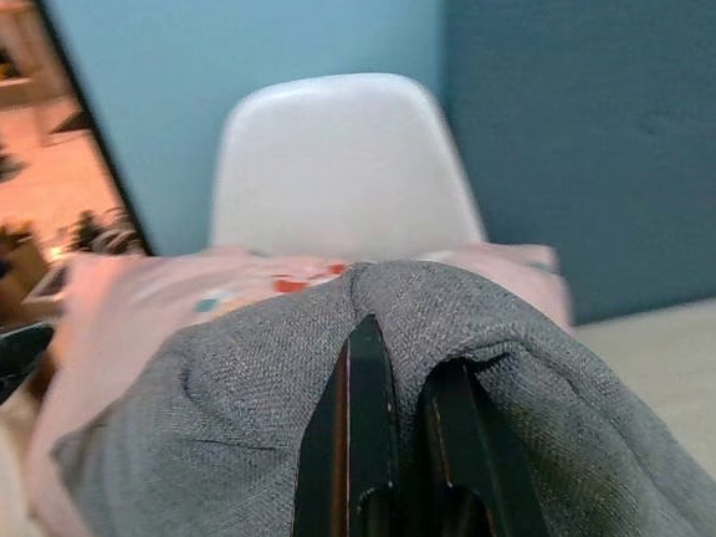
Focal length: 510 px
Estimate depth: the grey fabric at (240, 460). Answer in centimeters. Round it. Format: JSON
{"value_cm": 12}
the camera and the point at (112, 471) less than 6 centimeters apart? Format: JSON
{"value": false}
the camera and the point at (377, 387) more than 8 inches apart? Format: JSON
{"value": false}
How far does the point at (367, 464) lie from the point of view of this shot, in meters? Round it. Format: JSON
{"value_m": 0.07}
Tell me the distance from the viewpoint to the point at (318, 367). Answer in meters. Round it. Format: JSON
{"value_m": 0.12}
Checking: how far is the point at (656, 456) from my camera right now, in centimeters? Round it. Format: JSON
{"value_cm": 11}
